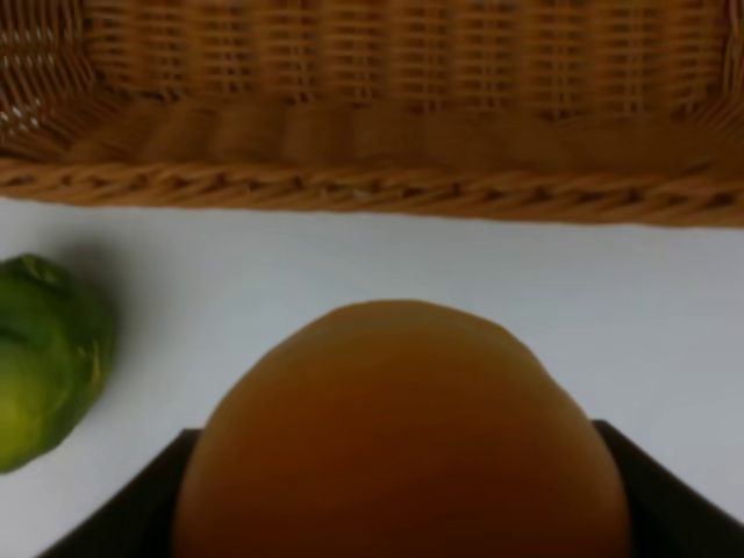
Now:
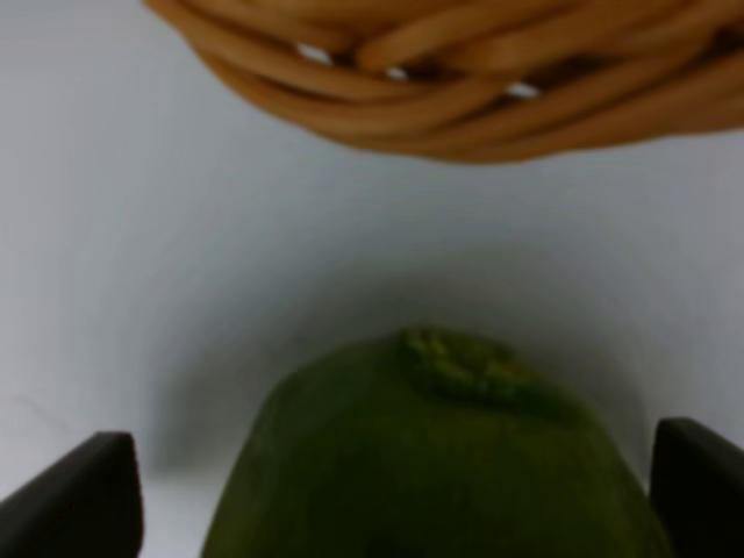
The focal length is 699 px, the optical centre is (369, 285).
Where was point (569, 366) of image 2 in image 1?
[123, 273]
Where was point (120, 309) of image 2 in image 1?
out of view
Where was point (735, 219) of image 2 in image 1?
[204, 224]
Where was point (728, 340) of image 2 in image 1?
[194, 277]
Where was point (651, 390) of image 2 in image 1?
[157, 292]
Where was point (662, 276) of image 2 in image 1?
[169, 242]
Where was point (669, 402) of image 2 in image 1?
[164, 300]
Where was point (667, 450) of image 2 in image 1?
on the gripper
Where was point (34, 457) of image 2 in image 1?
out of view
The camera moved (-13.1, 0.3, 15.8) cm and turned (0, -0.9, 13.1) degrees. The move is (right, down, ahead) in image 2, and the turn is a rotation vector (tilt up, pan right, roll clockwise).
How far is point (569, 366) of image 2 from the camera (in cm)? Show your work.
Same point in image 1: (123, 273)
Lens distortion: small
Without the rotation = (123, 273) rotated by (0, 0.9, -13.1) degrees = (139, 328)
Disparity in x = 139 - 569 = -430 px
Pixels from centre = 139 - 369 = -230 px
Depth = (focal length * move right - pixels from centre * move ahead) / disparity = (699 * (-13.1) - (-230) * 15.8) / (-430) = (-9156.9 - (-3634)) / (-430) = -5522.9 / (-430) = 12.8 cm
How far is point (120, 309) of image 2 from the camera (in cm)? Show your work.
Same point in image 1: out of view, so can't triangulate
Depth by eye ≈ 13.2 cm
